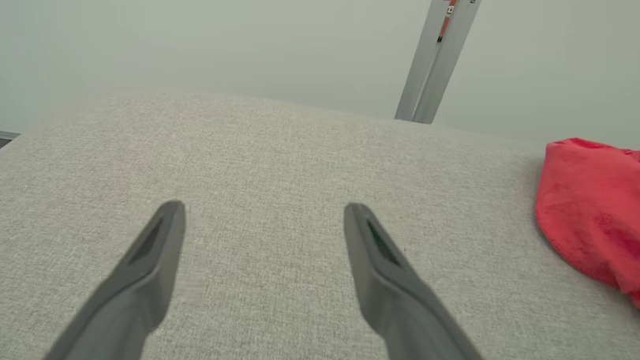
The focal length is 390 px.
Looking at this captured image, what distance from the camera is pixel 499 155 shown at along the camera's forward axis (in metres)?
0.43

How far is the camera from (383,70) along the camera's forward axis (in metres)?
0.75

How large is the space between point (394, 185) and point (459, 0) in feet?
1.65

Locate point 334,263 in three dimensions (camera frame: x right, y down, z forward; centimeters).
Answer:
(0.9, 5.2, 24.5)

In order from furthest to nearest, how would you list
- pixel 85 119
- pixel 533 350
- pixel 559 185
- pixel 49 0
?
pixel 49 0 → pixel 85 119 → pixel 559 185 → pixel 533 350

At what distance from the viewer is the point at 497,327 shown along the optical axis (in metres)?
0.23

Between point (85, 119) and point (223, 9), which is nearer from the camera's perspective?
point (85, 119)

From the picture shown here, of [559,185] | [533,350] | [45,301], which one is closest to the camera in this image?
[45,301]

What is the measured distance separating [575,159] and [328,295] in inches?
9.16

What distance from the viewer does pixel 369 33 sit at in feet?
2.34

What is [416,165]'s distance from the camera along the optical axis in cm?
36.8

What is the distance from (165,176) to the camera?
0.29m

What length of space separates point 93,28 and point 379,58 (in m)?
0.54

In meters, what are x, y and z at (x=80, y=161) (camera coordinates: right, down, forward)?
(-0.197, -0.016, 0.291)

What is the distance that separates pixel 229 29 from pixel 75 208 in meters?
0.54

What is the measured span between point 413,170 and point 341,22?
1.429 feet

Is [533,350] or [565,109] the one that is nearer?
[533,350]

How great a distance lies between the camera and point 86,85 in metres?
0.74

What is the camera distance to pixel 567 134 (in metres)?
0.82

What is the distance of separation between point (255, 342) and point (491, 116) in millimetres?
736

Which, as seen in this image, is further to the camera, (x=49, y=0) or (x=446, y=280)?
(x=49, y=0)

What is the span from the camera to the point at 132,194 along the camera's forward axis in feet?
0.87

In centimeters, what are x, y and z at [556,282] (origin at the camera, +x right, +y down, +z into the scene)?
(15.1, 6.6, 27.0)
